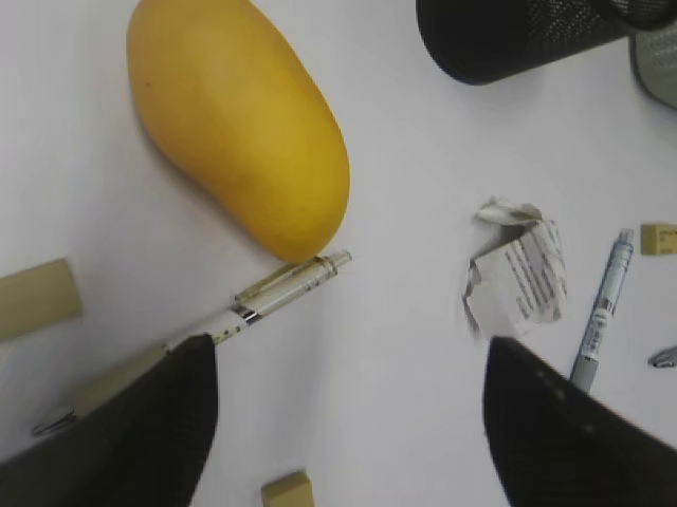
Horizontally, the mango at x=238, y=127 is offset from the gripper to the left.
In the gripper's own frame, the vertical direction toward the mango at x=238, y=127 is up.
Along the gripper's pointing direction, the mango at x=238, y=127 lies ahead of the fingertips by 8.4 cm.
